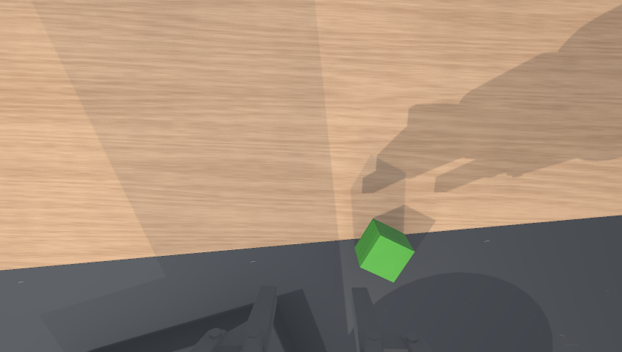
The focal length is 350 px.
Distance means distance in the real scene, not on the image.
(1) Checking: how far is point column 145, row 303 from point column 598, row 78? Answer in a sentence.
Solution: Point column 598, row 78 lies at a distance from point column 145, row 303 of about 0.346 metres.
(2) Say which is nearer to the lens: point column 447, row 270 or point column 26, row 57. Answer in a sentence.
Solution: Of point column 447, row 270 and point column 26, row 57, the camera is closer to point column 26, row 57.
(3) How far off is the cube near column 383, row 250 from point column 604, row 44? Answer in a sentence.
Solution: The 3D distance between point column 604, row 44 and the cube near column 383, row 250 comes to 0.185 metres.
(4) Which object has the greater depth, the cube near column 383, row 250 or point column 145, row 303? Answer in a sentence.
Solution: Comparing point column 145, row 303 and the cube near column 383, row 250, the more distant object is point column 145, row 303.
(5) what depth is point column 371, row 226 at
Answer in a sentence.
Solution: Point column 371, row 226 appears at a camera distance of 0.240 metres.
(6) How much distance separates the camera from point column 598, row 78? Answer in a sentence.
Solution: The depth of point column 598, row 78 is 0.219 metres.
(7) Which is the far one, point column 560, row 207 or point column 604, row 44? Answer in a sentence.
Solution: Of point column 560, row 207 and point column 604, row 44, the one with the larger depth is point column 560, row 207.
